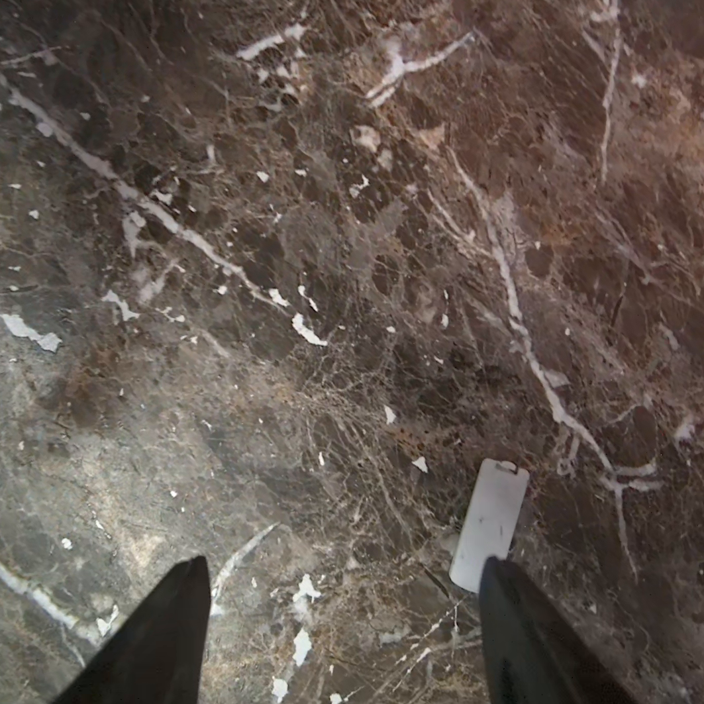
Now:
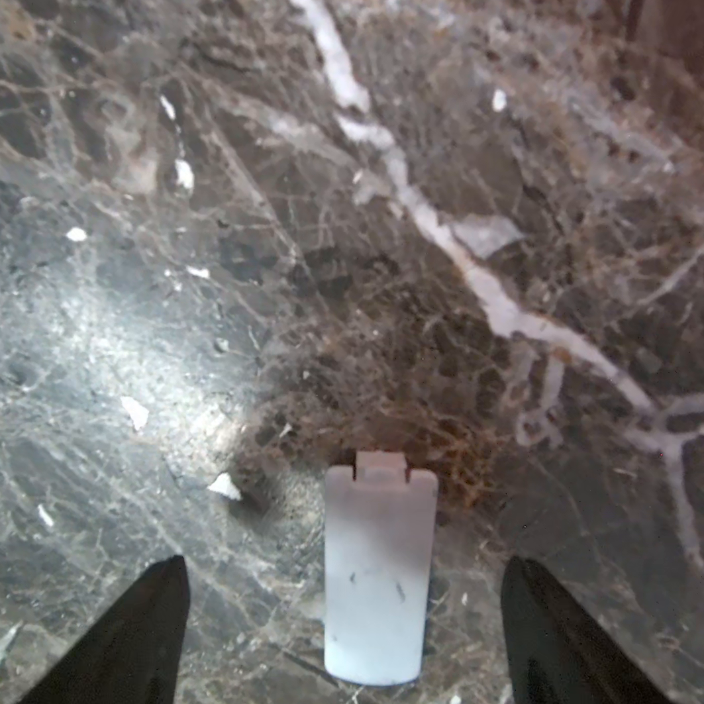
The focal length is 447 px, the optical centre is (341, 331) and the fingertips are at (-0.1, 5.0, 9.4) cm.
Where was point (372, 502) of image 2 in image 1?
[500, 479]
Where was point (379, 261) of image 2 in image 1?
[514, 377]
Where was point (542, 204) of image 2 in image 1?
[578, 373]
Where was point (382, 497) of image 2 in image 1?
[505, 477]
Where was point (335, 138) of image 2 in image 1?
[507, 325]
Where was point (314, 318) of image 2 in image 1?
[482, 393]
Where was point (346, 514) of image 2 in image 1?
[487, 483]
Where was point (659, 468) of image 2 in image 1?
[612, 499]
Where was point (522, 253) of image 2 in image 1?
[568, 390]
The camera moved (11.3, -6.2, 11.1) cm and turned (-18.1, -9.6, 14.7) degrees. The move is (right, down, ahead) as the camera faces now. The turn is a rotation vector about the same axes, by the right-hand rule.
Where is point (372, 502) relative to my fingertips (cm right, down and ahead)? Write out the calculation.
Same point in image 1: (500, 479)
Lens distortion: small
Corrected for the turn = (500, 479) rotated by (18.1, 9.6, -14.7) degrees = (598, 284)
Shift in x = 598 - 372 = 226 px
Pixels from centre = 598 - 341 = 257 px
Depth = (focal length * move right - pixels from centre * move ahead) / shift = (447 * 11.3 - 257 * 11.1) / 226 = (5051.1 - 2852.7) / 226 = 2198.4 / 226 = 9.7 cm
Right of the camera ≈ 0.7 cm
Down from the camera ≈ 3.5 cm
Offset = (right, down, depth) - fingertips = (0.7, 3.5, 9.7) - (-0.1, 5.0, 9.4) = (0.8, -1.5, 0.3) cm
Would closing now pinch that exact spot? maybe
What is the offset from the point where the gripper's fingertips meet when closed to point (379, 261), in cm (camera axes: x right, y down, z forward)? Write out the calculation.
Same point in image 1: (514, 377)
Lens distortion: small
Corrected for the turn = (514, 377) rotated by (18.1, 9.6, -14.7) degrees = (603, 171)
Shift in x = 603 - 379 = 224 px
Pixels from centre = 603 - 341 = 262 px
Depth = (focal length * move right - pixels from centre * move ahead) / shift = (447 * 11.3 - 262 * 11.1) / 224 = (5051.1 - 2908.2) / 224 = 2142.9 / 224 = 9.6 cm
Right of the camera = (x - centre x) * depth / focal length = (379 - 341) * 9.6 / 447 = 0.8 cm
Down from the camera = (y - centre y) * depth / focal length = (261 - 331) * 9.6 / 447 = -1.5 cm
Offset = (right, down, depth) - fingertips = (0.8, -1.5, 9.6) - (-0.1, 5.0, 9.4) = (0.9, -6.5, 0.2) cm
Would closing now pinch that exact spot? no
